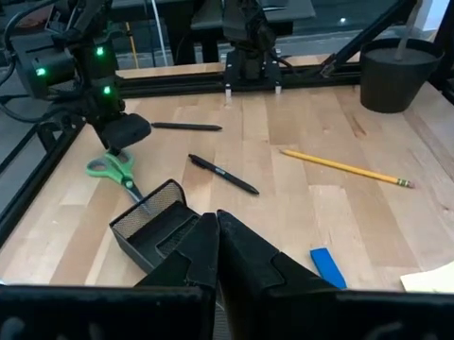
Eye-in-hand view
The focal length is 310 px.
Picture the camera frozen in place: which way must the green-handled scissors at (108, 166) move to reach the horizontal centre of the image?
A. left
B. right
B

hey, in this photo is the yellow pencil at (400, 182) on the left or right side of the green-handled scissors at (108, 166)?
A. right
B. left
A

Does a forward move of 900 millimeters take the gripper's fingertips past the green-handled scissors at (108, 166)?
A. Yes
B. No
A

